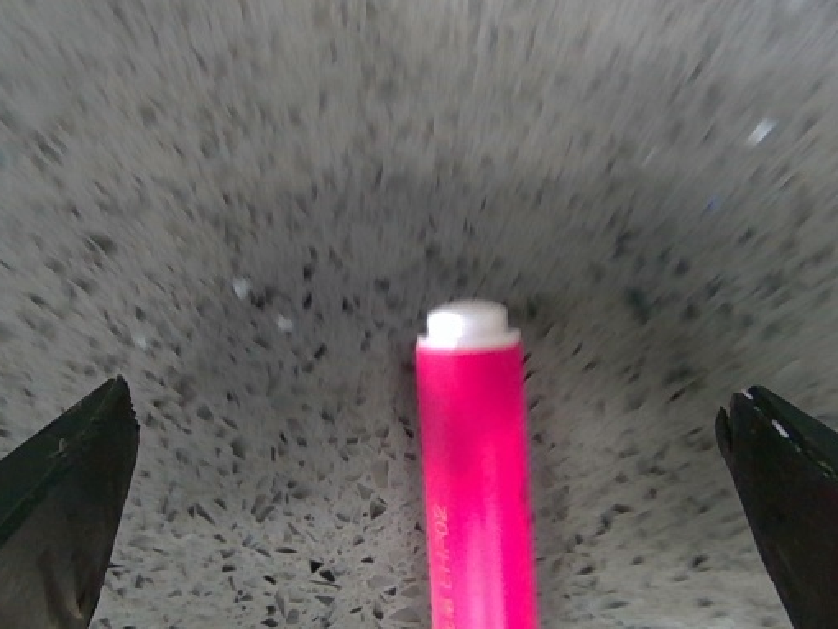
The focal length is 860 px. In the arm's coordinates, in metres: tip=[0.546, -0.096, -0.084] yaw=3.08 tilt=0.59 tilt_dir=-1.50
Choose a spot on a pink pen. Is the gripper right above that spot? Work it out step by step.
Pink pen: pixel (475, 482)
Where the gripper would land: (423, 382)
Offset right in the image ~ 0.007 m
Offset up in the image ~ -0.016 m
Image right, in the arm's axes = (cos(yaw), sin(yaw)) = (cos(3.08), sin(3.08)) = (-0.998, 0.062)
Image up, in the arm's axes = (-sin(yaw), cos(yaw)) = (-0.062, -0.998)
Move = offset right * image right + offset up * image up = 0.007 * (-0.998, 0.062) + (-0.016) * (-0.062, -0.998) = (-0.006, 0.016) m
New position = tip + move = (0.546, -0.096) + (-0.006, 0.016) = (0.540, -0.080) m
Distance to move = sqrt((-0.006)**2 + 0.016**2) = 0.017 m
Lined up (within 0.02 m)? 0.017 < 0.02, so yes
